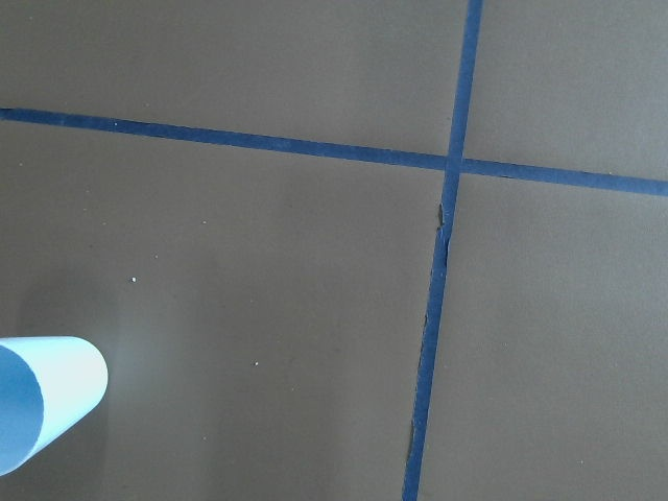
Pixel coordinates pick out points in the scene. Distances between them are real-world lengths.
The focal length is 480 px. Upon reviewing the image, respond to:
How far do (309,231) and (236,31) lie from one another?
0.509ft

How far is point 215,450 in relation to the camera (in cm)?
34.0

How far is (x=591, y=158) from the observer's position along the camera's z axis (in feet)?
1.082

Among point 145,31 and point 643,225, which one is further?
point 145,31

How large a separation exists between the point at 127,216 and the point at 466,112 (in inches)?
9.96

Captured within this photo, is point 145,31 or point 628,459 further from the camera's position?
point 145,31

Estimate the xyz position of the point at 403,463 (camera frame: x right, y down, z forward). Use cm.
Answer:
(4.7, 14.8, 33.1)

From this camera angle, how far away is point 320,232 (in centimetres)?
34.1

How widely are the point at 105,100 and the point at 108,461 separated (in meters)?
0.263

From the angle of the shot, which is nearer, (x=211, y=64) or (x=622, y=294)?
(x=622, y=294)

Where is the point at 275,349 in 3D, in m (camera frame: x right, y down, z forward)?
(-0.042, 0.071, 0.340)

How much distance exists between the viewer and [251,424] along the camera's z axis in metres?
0.339

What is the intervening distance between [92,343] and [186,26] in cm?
24.1

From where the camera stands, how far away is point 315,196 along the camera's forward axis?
0.342 metres

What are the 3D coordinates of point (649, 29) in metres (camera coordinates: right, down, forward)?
(0.216, -0.151, 0.330)

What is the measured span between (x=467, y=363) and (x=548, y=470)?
88 millimetres

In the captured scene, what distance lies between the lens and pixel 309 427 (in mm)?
336

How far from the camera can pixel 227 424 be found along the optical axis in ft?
1.117

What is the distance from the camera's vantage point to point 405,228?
0.337 m

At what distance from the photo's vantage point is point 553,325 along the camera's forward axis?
327 mm

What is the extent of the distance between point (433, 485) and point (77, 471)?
25.4 centimetres
